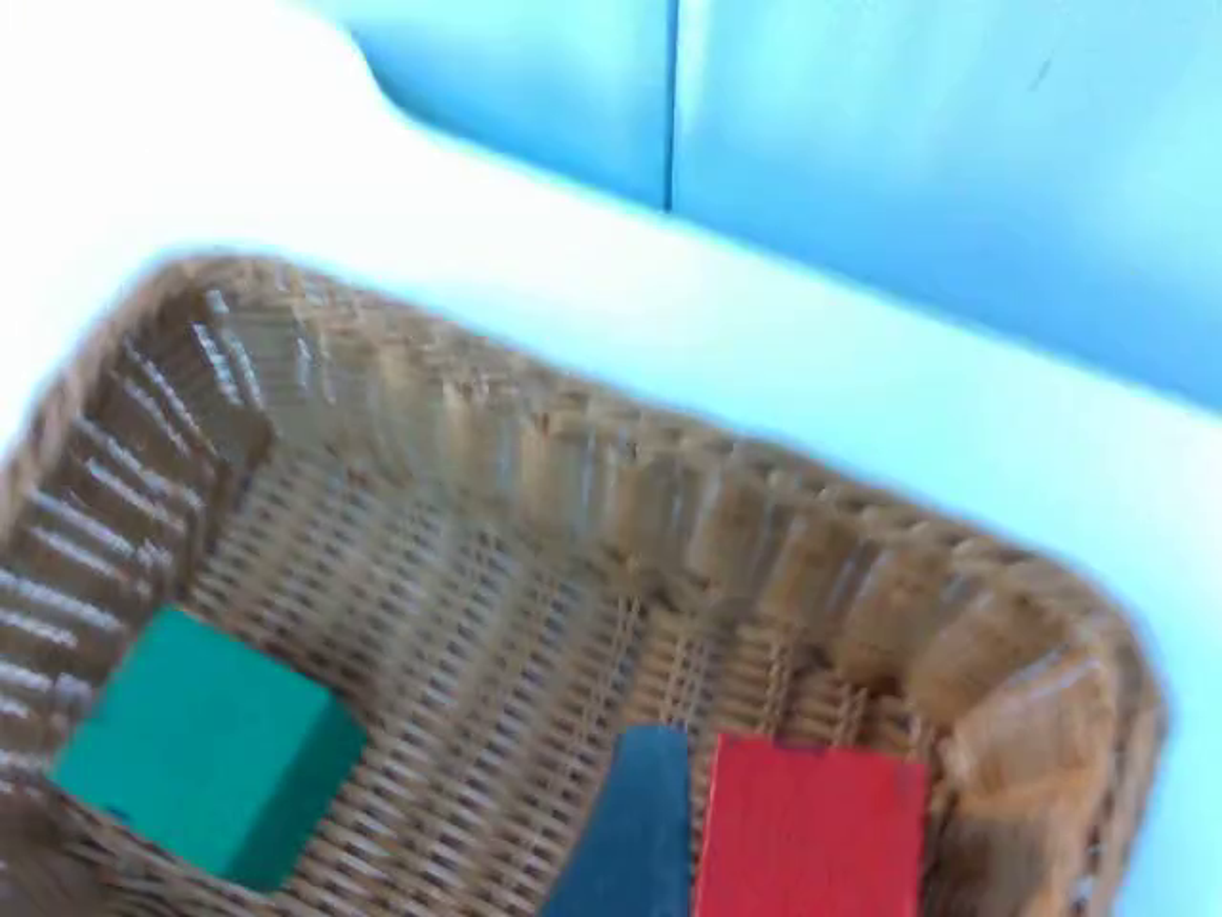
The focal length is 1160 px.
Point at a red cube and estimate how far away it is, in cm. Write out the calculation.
Pixel: (814, 830)
Endpoints: (705, 824), (924, 835)
Apparent size = sqrt((924 - 705)^2 + (835 - 824)^2) = 219 px
Physical size: about 5.0 cm
Depth = focal length * physical size / apparent size = 1160 * 5.0 / 219 = 26.5 cm
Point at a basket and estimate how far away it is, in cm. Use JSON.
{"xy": [631, 497], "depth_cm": 31.9}
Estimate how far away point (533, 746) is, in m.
0.330
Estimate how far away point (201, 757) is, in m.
0.280
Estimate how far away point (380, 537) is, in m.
0.353
